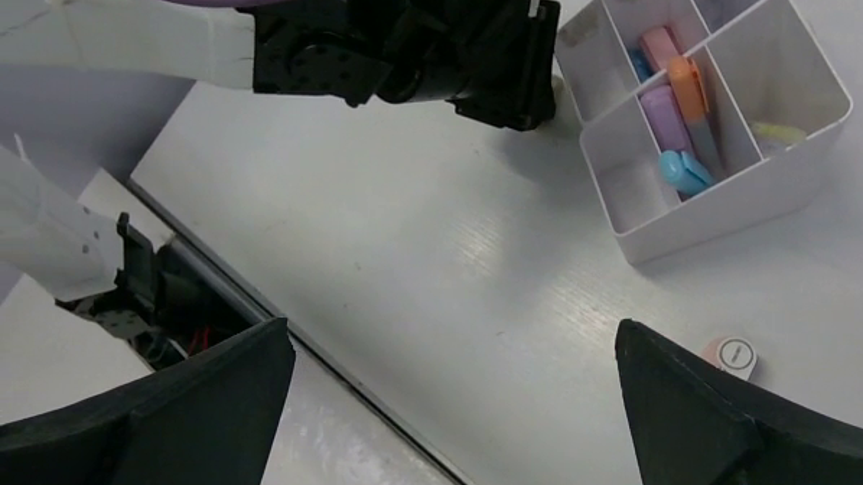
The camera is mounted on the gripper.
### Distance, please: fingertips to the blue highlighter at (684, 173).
Around 0.25m.

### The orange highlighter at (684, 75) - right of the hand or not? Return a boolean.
True

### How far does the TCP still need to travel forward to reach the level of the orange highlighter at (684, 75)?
Around 0.24m.

